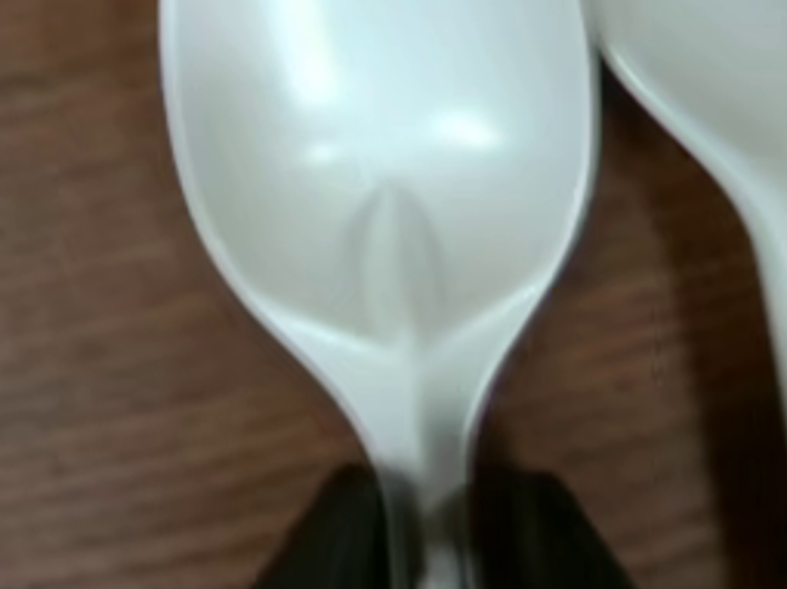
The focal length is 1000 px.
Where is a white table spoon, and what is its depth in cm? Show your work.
Location: (374, 47)
Endpoints: (198, 224), (594, 131)
Apparent size = sqrt((594 - 198)^2 + (224 - 131)^2) = 407 px
Physical size ≈ 3.6 cm
Depth = focal length * physical size / apparent size = 1000 * 3.6 / 407 = 8.8 cm
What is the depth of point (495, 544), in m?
0.099
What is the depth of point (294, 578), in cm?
7.0
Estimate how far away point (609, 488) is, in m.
0.100
